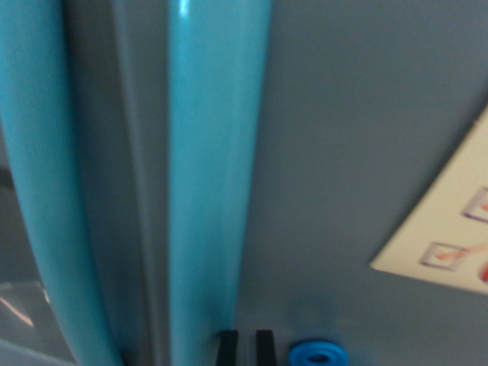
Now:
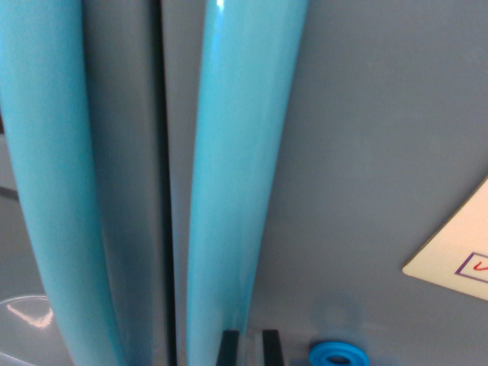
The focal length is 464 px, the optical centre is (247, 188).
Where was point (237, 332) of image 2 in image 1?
on the gripper
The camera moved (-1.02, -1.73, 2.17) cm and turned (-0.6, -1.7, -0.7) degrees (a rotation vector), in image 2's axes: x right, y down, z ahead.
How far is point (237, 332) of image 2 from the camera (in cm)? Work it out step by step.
In image 1: it moves with the camera, so can't triangulate
Estimated depth ≈ 14.5 cm
